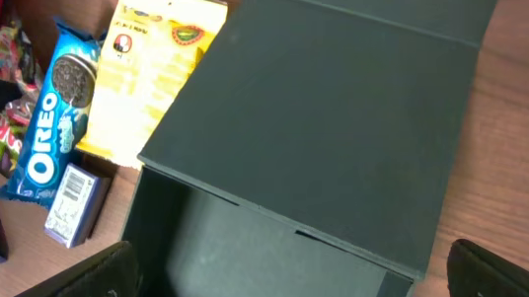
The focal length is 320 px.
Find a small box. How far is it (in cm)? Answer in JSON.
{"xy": [83, 189], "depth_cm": 30.7}
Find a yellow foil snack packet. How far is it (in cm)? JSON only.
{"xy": [168, 21], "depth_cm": 28.1}
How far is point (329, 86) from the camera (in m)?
0.238
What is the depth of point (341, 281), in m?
0.274
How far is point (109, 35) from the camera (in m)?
0.289
